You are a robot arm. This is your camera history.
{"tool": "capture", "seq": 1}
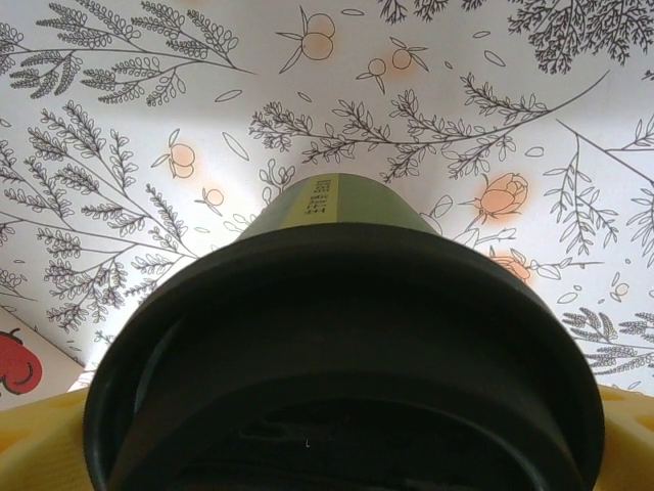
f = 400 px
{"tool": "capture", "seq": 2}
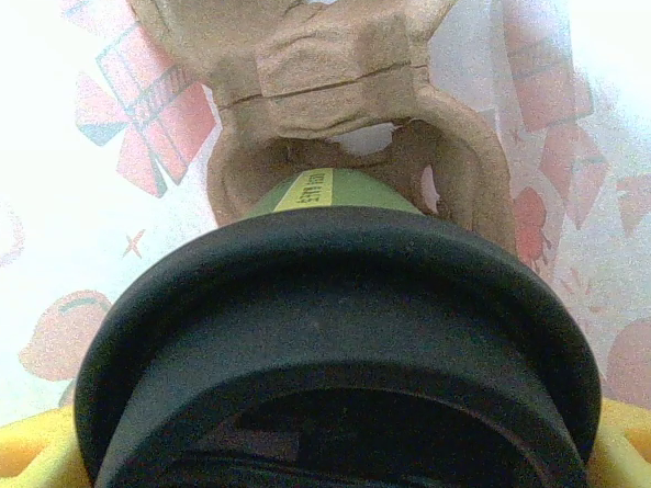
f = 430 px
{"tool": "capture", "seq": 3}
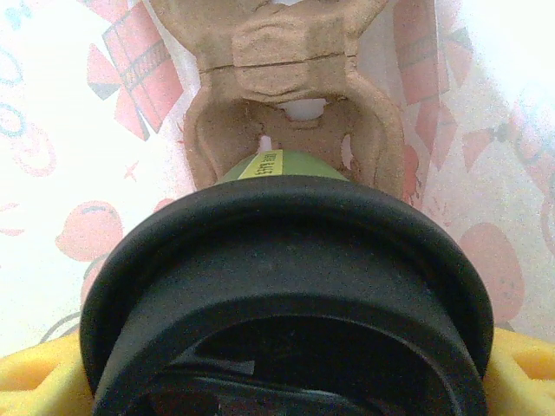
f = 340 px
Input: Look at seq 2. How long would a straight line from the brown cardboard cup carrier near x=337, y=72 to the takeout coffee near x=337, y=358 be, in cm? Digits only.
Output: 10.6
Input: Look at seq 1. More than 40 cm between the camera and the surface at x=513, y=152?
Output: No
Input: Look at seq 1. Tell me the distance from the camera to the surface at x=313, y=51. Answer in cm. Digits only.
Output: 14.2
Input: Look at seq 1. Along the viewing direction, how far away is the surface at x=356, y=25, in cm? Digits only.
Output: 13.9
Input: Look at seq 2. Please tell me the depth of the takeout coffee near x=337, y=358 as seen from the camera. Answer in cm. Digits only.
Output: 4.8
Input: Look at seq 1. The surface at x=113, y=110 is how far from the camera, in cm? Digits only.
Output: 15.1
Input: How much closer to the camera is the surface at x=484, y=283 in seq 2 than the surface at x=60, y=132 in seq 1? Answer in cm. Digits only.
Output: 9.4
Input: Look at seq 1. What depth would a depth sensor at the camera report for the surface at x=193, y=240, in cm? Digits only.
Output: 17.1
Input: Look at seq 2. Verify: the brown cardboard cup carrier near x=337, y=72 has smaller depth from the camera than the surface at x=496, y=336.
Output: No
